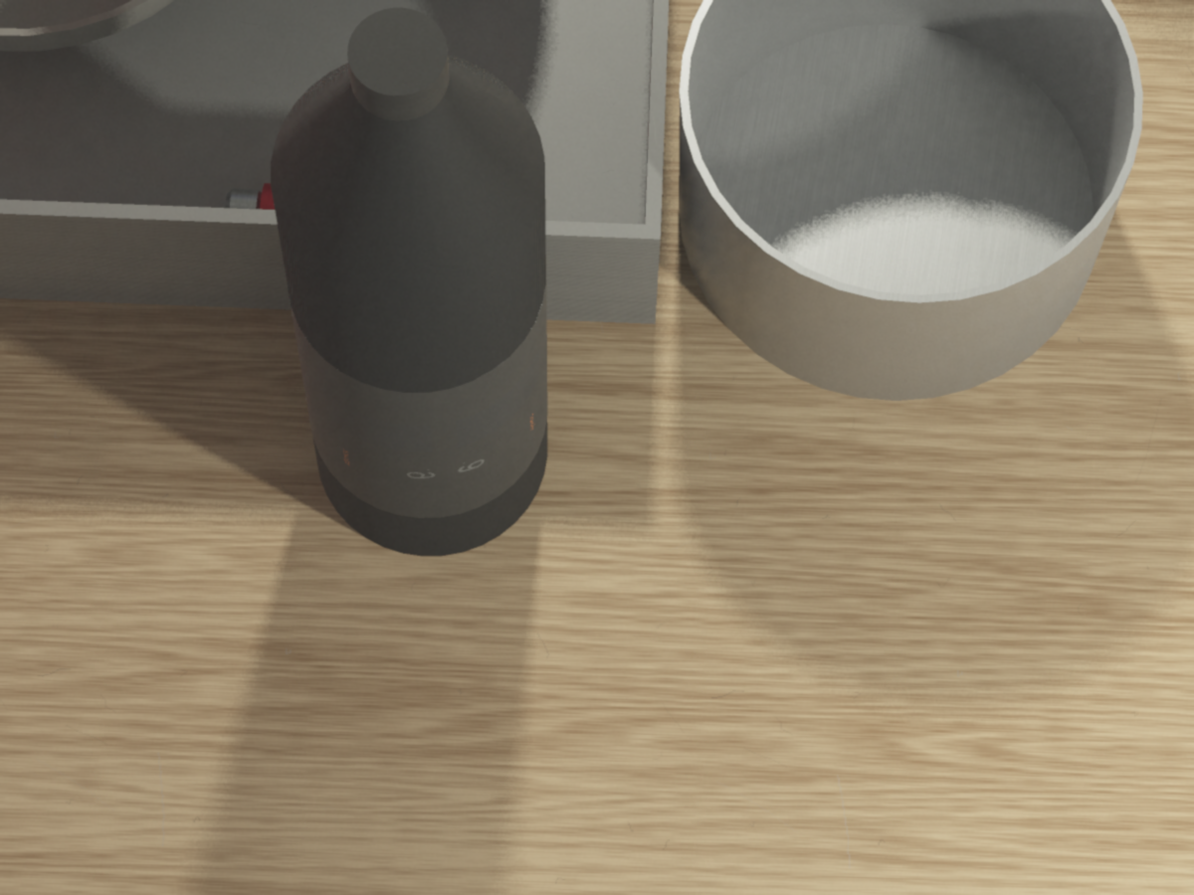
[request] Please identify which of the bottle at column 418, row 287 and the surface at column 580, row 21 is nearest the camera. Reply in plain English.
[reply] Should be the bottle at column 418, row 287.
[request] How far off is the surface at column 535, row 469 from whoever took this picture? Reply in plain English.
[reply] The camera is 4.3 feet from the surface at column 535, row 469.
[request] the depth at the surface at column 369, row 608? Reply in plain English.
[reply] The camera is 4.4 feet from the surface at column 369, row 608.
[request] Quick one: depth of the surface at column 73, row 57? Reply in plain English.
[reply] 4.6 feet.
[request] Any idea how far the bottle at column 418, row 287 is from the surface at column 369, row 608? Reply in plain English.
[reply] About 0.8 feet.
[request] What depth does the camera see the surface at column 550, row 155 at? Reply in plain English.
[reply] About 4.6 feet from the camera.
